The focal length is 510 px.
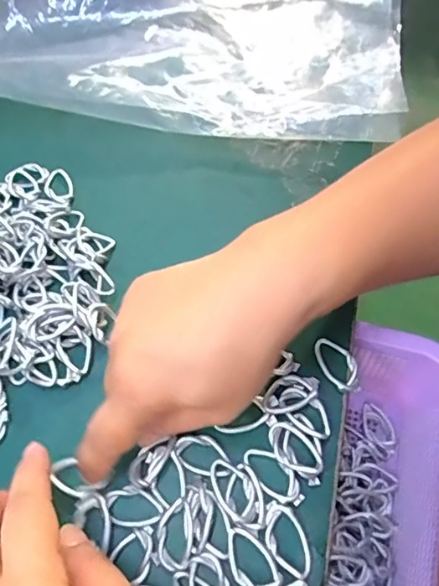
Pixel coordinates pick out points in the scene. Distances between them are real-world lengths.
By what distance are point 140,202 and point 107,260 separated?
49 mm

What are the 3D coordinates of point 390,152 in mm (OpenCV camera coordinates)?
(91, -76, 274)

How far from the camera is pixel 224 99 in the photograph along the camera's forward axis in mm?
375

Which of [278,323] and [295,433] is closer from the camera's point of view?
[278,323]

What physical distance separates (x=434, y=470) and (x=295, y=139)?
0.753ft

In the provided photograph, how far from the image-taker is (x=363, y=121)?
13.60 inches

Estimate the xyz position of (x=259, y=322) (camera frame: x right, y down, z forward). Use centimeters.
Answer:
(1.6, 1.2, 21.7)

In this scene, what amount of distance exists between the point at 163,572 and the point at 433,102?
4.201ft

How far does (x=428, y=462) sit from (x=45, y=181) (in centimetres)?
30.9

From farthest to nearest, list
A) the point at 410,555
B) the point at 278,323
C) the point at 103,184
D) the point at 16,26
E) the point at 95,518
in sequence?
the point at 16,26, the point at 103,184, the point at 410,555, the point at 95,518, the point at 278,323

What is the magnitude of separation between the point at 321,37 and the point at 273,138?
0.11 metres

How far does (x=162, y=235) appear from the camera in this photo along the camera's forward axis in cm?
33.0

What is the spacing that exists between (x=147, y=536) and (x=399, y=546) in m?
0.17

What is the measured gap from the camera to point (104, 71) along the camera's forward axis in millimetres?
366

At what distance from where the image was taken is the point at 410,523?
1.069 ft

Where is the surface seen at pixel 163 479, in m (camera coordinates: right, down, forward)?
(-0.030, 0.096, 0.268)

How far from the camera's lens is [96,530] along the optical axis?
10.10 inches

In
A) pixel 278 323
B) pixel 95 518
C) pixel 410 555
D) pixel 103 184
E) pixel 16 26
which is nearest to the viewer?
pixel 278 323

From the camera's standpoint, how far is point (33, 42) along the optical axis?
403 mm

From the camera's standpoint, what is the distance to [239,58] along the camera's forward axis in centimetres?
39.8

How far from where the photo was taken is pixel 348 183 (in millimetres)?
261

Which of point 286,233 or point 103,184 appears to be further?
point 103,184
